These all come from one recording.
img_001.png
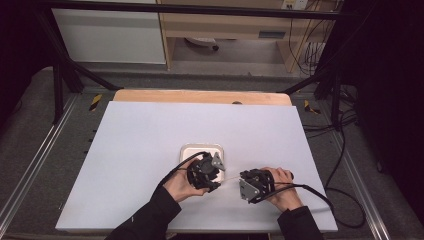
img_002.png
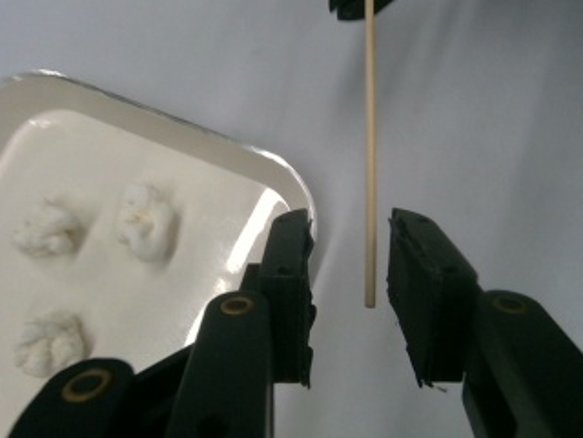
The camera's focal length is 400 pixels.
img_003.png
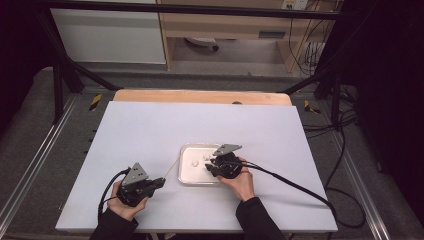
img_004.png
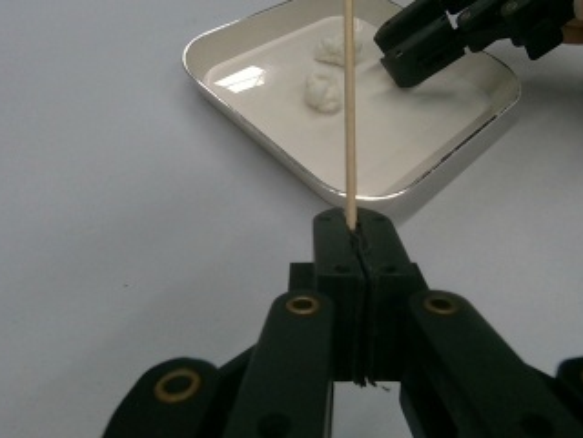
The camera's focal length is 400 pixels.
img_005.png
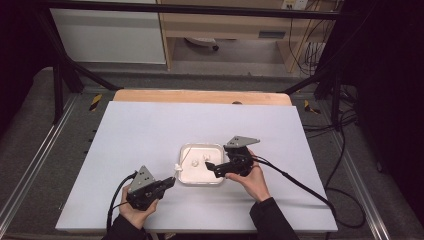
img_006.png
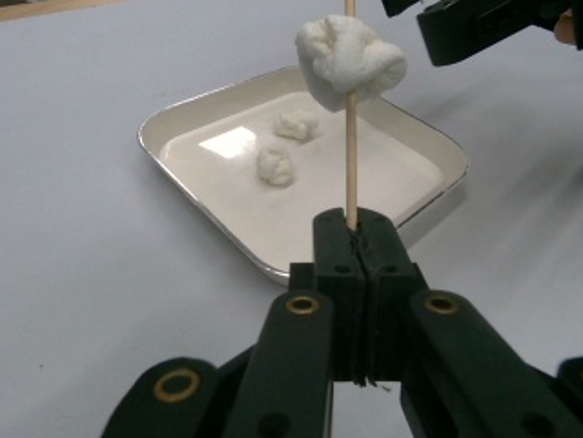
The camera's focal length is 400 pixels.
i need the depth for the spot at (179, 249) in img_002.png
~16.4 cm.

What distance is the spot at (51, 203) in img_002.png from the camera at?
~15.9 cm.

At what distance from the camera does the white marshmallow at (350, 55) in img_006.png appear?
~10.8 cm.

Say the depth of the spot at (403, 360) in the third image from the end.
~7.4 cm.

